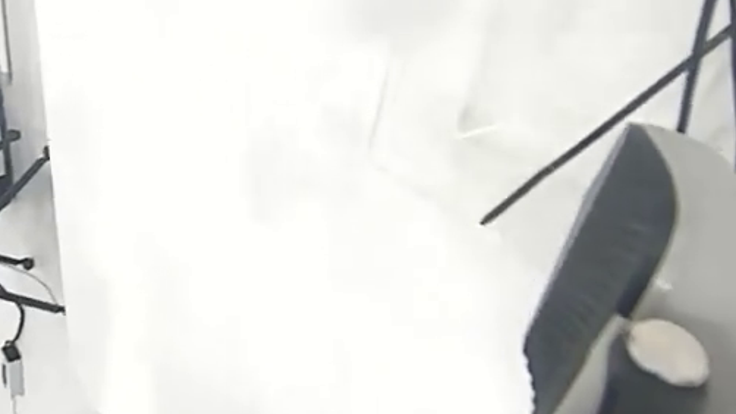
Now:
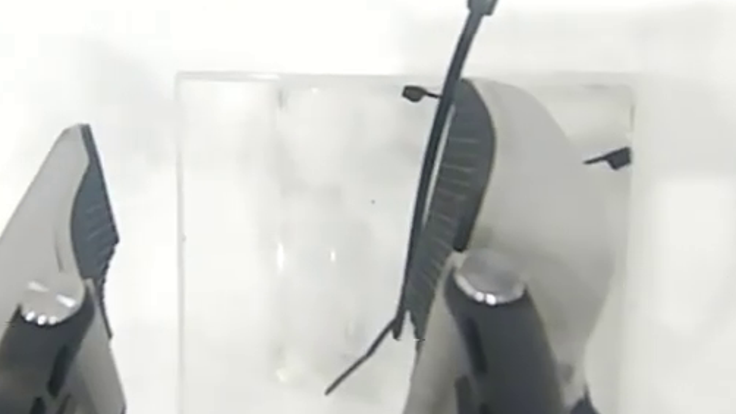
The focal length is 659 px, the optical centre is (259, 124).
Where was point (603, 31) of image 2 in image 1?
out of view
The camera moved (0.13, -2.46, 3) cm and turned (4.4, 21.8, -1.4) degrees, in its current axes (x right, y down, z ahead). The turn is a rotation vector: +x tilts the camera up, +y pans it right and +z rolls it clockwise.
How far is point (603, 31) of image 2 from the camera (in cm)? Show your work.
Same point in image 1: out of view, so can't triangulate
Depth by eye ≈ 14.1 cm
